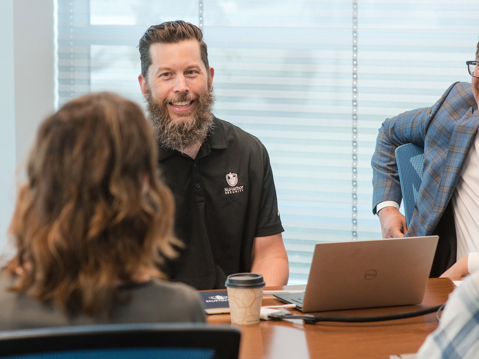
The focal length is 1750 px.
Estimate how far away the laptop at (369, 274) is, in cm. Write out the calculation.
Endpoints: (307, 279), (430, 270)
Physical size ≈ 30.1 cm
Apparent size = sqrt((430 - 307)^2 + (279 - 270)^2) = 123 px
Depth = focal length * physical size / apparent size = 1750 * 30.1 / 123 = 428.3 cm
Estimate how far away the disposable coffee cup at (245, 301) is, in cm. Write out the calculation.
Endpoints: (245, 273), (245, 324)
Physical size ≈ 12.3 cm
Apparent size = 324 - 273 = 51 px
Depth = focal length * physical size / apparent size = 1750 * 12.3 / 51 = 422.1 cm
